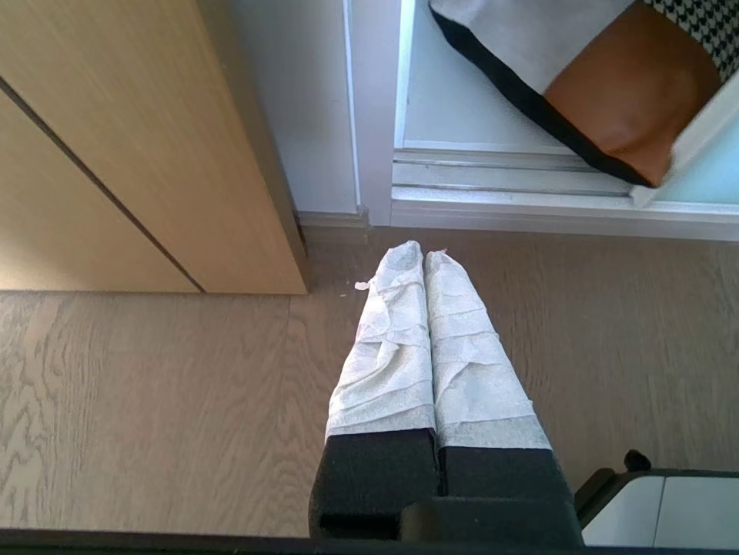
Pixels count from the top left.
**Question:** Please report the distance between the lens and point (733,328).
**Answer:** It's roughly 73.4 cm from the lens.

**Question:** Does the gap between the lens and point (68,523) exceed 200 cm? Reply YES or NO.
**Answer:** NO

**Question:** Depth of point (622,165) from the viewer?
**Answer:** It's 67.2 cm away.

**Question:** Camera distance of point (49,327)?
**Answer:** Close to 72.3 cm.

